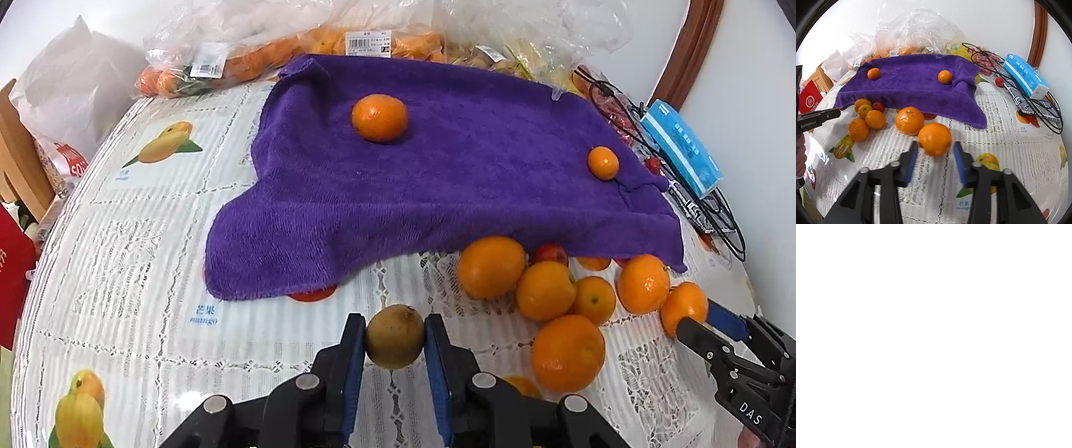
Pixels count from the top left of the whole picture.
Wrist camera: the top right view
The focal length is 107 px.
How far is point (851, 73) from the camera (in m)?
0.37
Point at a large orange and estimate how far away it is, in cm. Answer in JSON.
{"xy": [934, 138], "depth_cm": 11.2}
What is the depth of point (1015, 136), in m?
0.15
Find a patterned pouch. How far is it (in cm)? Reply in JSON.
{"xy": [1025, 103], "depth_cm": 17.9}
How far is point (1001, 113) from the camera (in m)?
0.18
